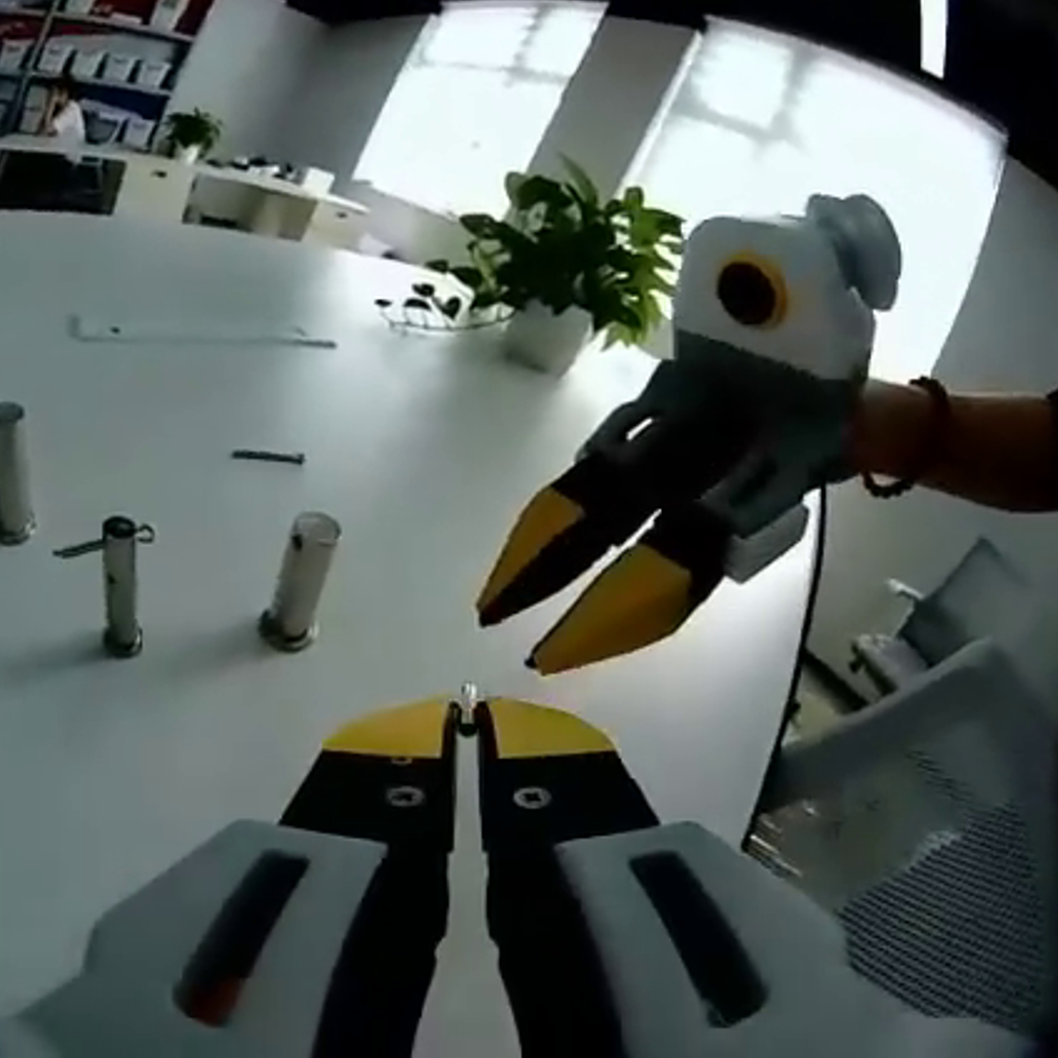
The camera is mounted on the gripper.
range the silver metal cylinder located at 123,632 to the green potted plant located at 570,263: 31 inches
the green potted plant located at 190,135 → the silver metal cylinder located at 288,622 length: 138 inches
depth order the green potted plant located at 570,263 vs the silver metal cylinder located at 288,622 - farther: the green potted plant
